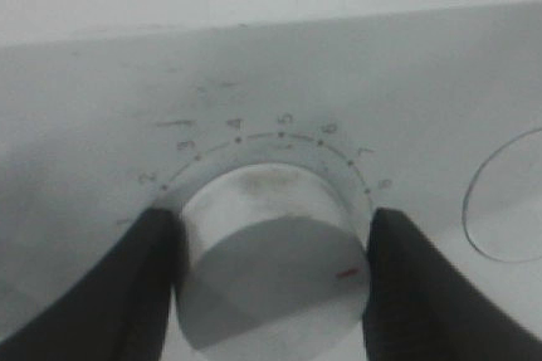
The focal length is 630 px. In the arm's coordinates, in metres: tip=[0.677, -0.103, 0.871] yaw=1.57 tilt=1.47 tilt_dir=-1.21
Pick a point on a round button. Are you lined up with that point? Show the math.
Round button: pixel (535, 195)
Going straight down, the gripper lands at: (269, 262)
Offset right in the picture ≈ -0.011 m (measured parallel to the ground, though from here the point appears right of the landing spot)
Offset up in the picture ≈ 0.000 m
Picture right, in the arm's axes = (cos(yaw), sin(yaw)) = (cos(1.57), sin(1.57)) = (0.001, 1.000)
Picture up, in the arm's axes = (-sin(yaw), cos(yaw)) = (-1.000, 0.001)
Move = offset right × picture right + offset up × picture up = -0.011 × (0.001, 1.000) + 0.000 × (-1.000, 0.001) = (0.000, -0.011) m
Goal = tip + move = (0.677, -0.103) + (0.000, -0.011) = (0.677, -0.114) m
Length of the move = √(0.000² + (-0.011)²) = 0.011 m
Lined up (within 0.02 m)? 0.011 < 0.02, so yes
